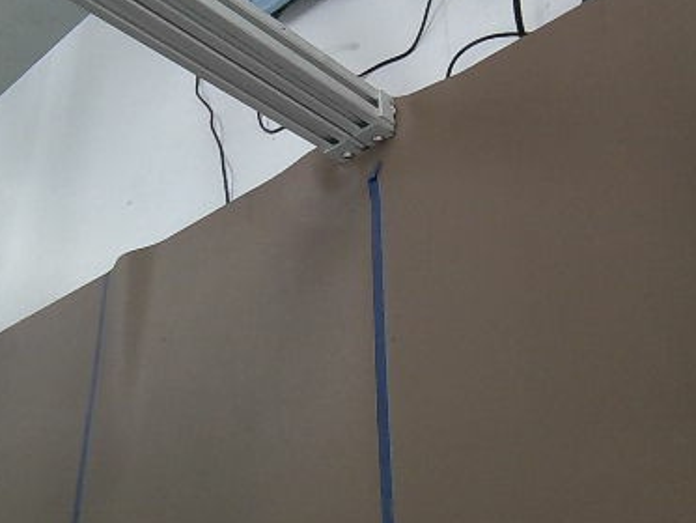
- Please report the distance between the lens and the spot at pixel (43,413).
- 94.7 centimetres
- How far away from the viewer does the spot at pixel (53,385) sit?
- 95.5 centimetres
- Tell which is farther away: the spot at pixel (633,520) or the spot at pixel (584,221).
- The spot at pixel (584,221)
